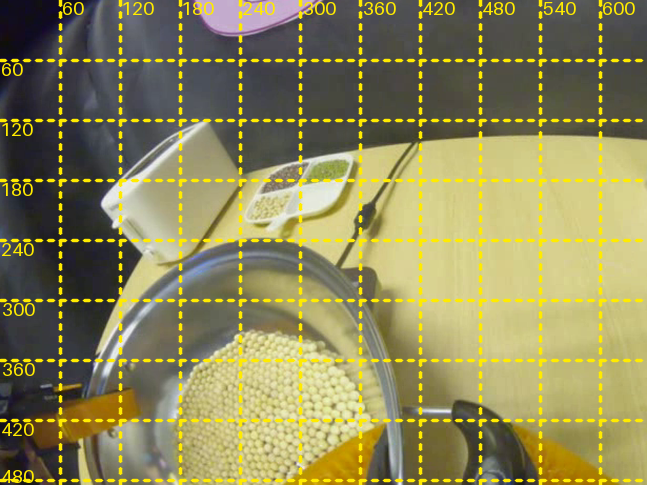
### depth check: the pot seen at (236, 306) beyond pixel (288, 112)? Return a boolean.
false

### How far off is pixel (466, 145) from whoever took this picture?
18.9 inches

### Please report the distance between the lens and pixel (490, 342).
9.7 inches

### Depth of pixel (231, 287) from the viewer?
9.4 inches

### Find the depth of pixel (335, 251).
15.7 inches

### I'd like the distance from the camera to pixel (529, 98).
15.9 inches

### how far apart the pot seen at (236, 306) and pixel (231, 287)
0.8 inches

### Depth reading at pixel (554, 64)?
13.6 inches

